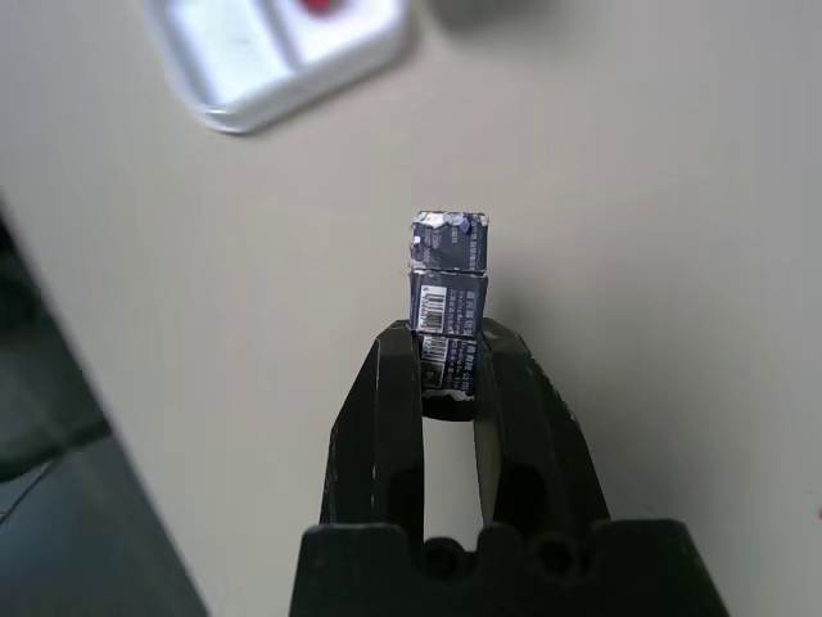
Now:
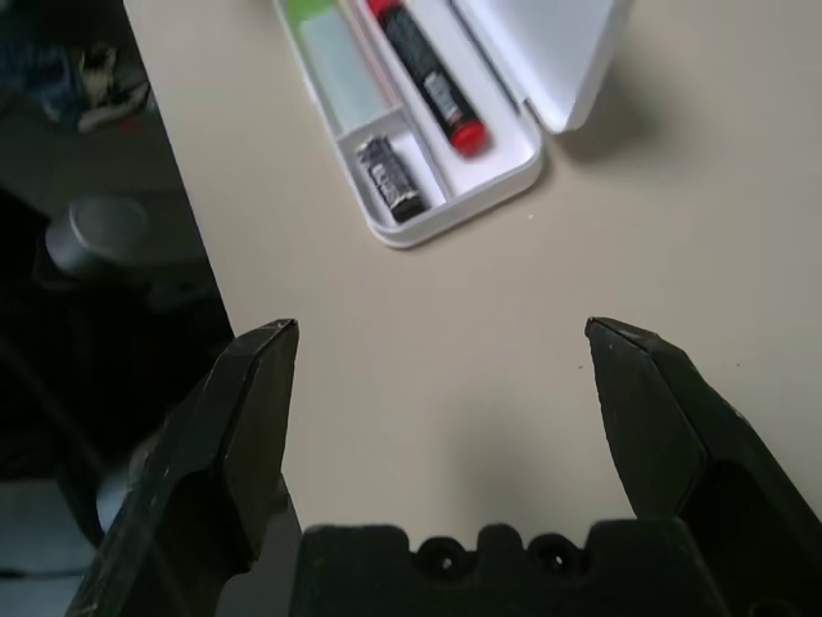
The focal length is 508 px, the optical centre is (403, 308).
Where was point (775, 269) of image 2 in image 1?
[647, 170]
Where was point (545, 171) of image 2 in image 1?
[412, 38]
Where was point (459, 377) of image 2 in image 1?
[310, 293]
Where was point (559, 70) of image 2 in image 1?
out of view
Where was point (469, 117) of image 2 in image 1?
out of view
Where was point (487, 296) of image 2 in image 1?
[341, 196]
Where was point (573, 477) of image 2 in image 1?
hidden
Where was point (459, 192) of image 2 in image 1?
[305, 59]
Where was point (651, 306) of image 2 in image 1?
[522, 210]
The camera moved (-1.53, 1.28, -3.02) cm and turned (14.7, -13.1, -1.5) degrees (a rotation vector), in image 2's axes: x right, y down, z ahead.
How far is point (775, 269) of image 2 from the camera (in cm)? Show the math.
In image 1: (647, 170)
Lens distortion: small
Without the rotation = (647, 170) rotated by (-14.7, 13.1, 1.5) degrees = (800, 302)
Parallax in y = 302 − 269 = 33 px
Pixels from centre = 302 − 308 = -6 px
Depth = (focal length × move down − pixels from centre × move ahead) ÷ parallax = (508 × 1.28 − (-6) × (-3.02)) ÷ 33 = (650.24 − 18.12) ÷ 33 = 632.12 ÷ 33 = 19.2 cm
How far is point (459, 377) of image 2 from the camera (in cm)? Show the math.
In image 1: (310, 293)
Lens distortion: small
Without the rotation = (310, 293) rotated by (-14.7, 13.1, 1.5) degrees = (426, 424)
Parallax in y = 424 − 377 = 47 px
Pixels from centre = 424 − 308 = 116 px
Depth = (focal length × move down − pixels from centre × move ahead) ÷ parallax = (508 × 1.28 − 116 × (-3.02)) ÷ 47 = (650.24 − (-350.32)) ÷ 47 = 1000.56 ÷ 47 = 21.3 cm
